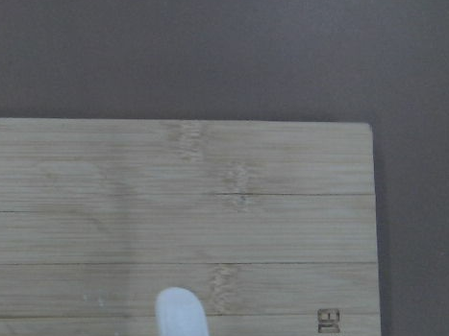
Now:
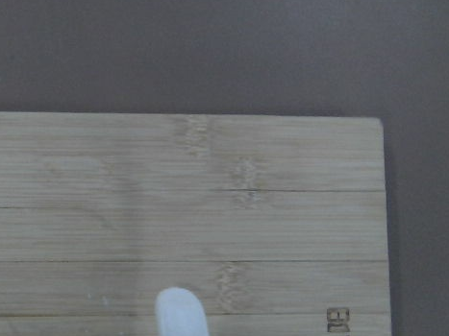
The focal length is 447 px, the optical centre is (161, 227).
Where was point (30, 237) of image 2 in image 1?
[27, 240]
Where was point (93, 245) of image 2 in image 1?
[89, 248]
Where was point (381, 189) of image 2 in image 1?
[370, 192]
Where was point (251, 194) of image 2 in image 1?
[243, 198]
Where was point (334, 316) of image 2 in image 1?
[324, 317]
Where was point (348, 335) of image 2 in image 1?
[338, 335]
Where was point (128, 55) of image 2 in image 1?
[123, 61]
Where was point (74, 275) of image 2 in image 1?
[70, 277]
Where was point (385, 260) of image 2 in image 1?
[374, 262]
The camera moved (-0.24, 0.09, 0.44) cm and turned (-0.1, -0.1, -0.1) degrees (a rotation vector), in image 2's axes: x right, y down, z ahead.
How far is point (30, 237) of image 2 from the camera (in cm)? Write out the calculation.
Match in image 1: (27, 240)
Lens distortion: small
Corrected for the turn = (27, 240) rotated by (0.1, 0.1, 0.1) degrees = (28, 239)
Disparity in x = 28 - 30 = -2 px, too small to triangulate
Depth by eye ≈ 18.8 cm
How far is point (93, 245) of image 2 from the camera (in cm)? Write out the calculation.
Match in image 1: (89, 248)
Lens distortion: small
Corrected for the turn = (89, 248) rotated by (0.1, 0.1, 0.1) degrees = (90, 247)
Disparity in x = 90 - 93 = -3 px, too small to triangulate
Depth by eye ≈ 18.9 cm
